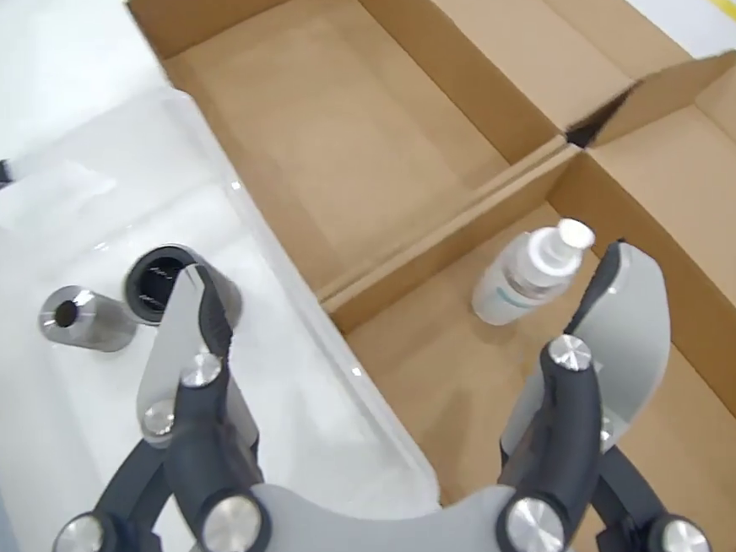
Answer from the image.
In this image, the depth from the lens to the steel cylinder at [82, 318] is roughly 25 cm.
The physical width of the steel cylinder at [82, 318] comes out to 4 cm.
